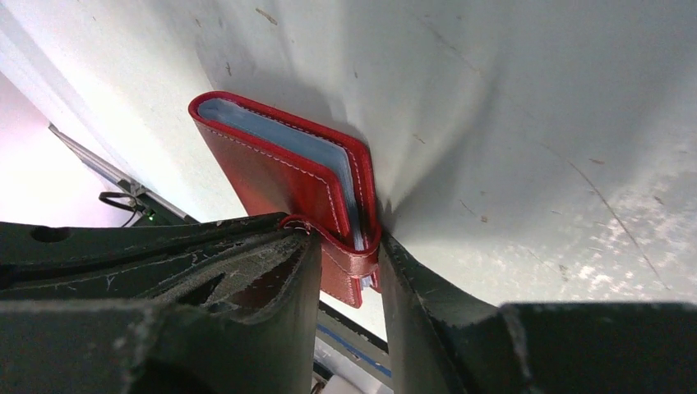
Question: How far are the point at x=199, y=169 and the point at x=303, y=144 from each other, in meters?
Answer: 0.148 m.

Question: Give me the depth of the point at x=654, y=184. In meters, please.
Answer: 0.067 m.

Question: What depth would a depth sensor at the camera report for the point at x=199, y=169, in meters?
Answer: 0.238 m.

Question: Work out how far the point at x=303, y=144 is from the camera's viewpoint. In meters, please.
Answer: 0.118 m.

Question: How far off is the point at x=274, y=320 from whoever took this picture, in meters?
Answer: 0.060 m.

